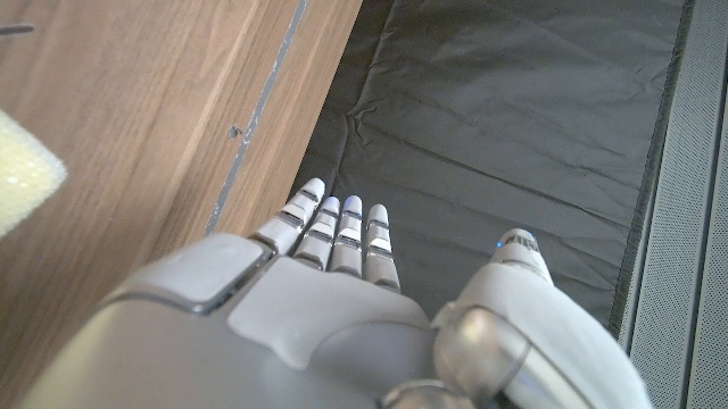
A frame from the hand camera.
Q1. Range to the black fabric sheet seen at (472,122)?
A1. 60.3 centimeters from the camera.

